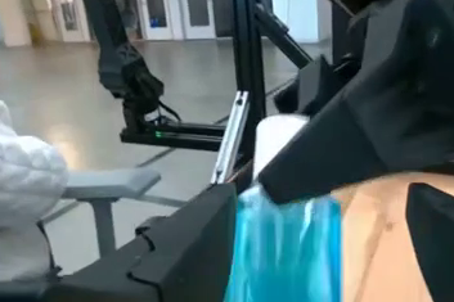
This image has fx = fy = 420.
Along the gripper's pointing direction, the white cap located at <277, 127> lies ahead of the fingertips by 53mm.
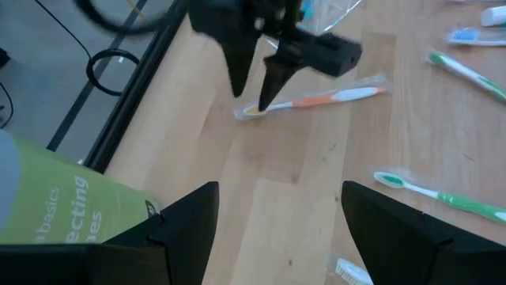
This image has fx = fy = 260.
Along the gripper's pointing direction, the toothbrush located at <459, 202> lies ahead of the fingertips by 128mm.
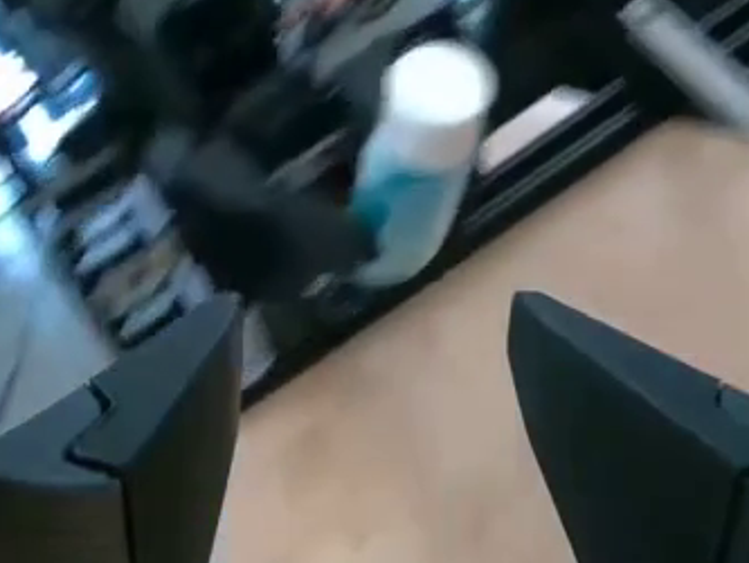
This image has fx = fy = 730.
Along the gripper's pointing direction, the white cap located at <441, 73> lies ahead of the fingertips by 64mm.
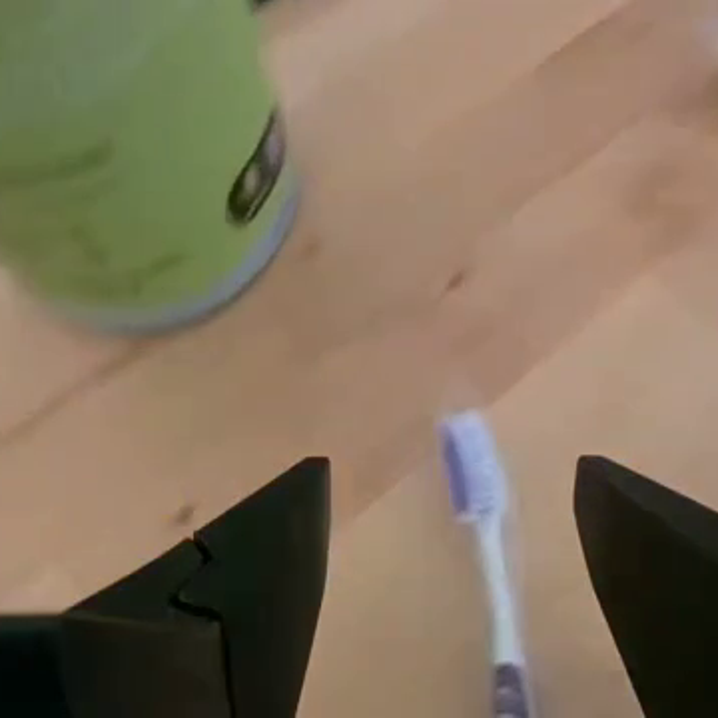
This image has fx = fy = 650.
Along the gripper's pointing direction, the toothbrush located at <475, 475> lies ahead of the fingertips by 58mm.
